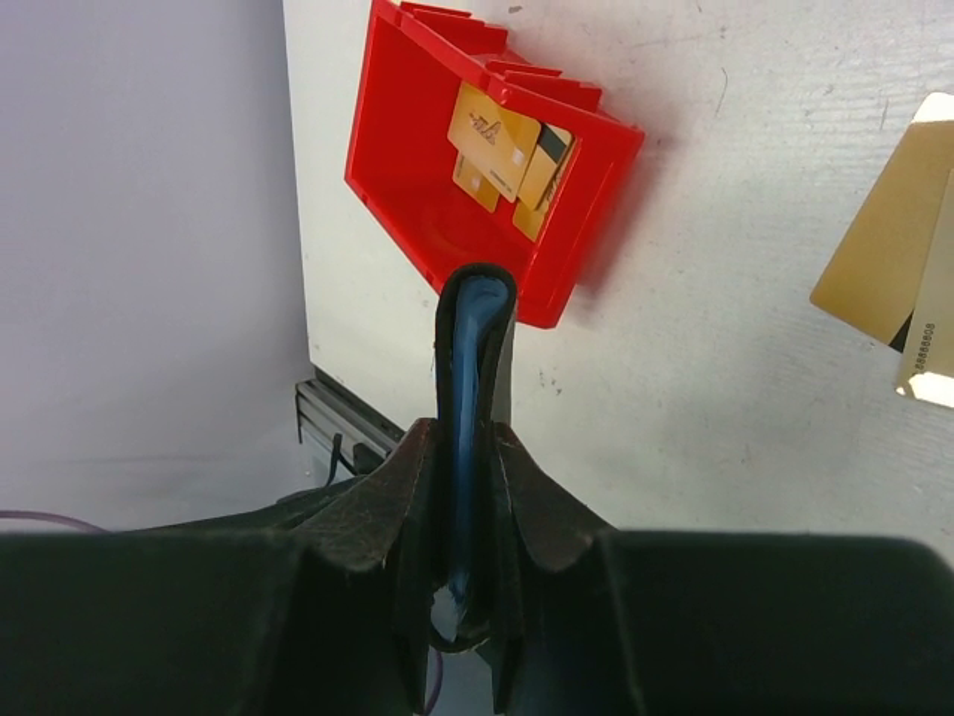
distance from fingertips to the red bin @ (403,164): 12.0 inches
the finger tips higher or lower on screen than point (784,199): lower
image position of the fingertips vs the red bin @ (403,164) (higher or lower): lower
